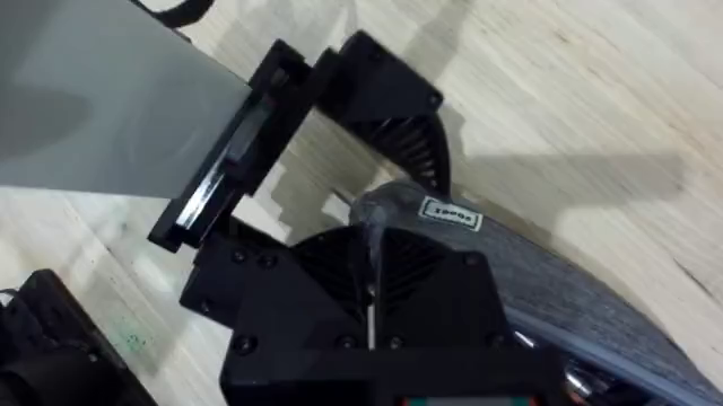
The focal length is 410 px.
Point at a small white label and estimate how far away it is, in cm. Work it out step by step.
Position in the image: (452, 212)
Endpoints: (420, 205), (481, 225)
Size in the image = sqrt((481 - 420)^2 + (225 - 205)^2) = 64 px
Real size ≈ 3.7 cm
Distance from the camera = focal length * real size / size in the image = 410 * 3.7 / 64 = 23.7 cm
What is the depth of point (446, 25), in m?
0.29
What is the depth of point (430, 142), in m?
0.21
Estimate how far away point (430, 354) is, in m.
0.10
